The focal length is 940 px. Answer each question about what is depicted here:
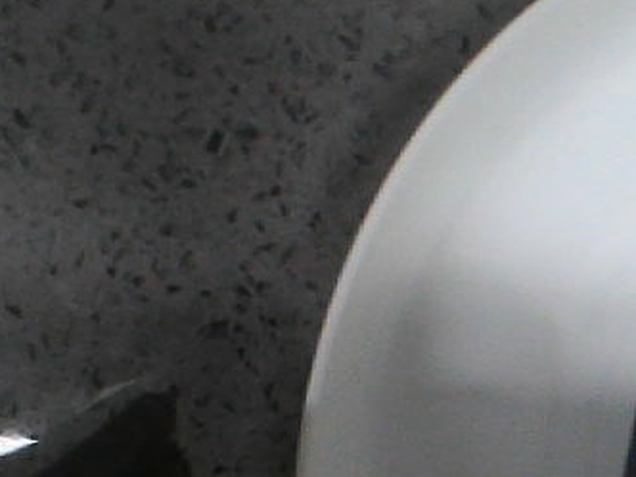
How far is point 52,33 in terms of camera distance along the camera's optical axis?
0.15m

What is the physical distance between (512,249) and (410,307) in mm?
20

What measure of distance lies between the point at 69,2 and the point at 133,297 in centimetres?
4.5

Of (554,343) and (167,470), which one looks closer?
(167,470)

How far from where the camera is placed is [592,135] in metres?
0.15

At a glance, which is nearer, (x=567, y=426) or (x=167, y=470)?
(x=167, y=470)

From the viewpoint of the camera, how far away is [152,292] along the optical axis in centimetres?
14.6

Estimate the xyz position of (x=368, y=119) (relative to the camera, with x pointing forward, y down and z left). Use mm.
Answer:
(151, -19, -8)

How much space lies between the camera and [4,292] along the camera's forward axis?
0.14 meters

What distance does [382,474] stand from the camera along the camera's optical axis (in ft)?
0.48

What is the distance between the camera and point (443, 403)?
0.489 feet

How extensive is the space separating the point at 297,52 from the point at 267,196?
0.077 feet

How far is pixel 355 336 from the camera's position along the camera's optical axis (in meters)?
0.13

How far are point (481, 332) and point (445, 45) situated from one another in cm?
4.7

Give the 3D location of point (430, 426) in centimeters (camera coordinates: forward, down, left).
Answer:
(14.9, 3.0, -1.8)

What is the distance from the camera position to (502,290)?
14.8cm

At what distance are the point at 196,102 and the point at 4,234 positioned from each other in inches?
1.34

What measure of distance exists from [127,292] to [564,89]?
73 millimetres

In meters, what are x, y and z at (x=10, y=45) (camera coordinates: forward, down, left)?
(0.147, -0.029, 0.045)

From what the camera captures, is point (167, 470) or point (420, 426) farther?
point (420, 426)

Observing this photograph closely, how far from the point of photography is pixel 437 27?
0.502ft
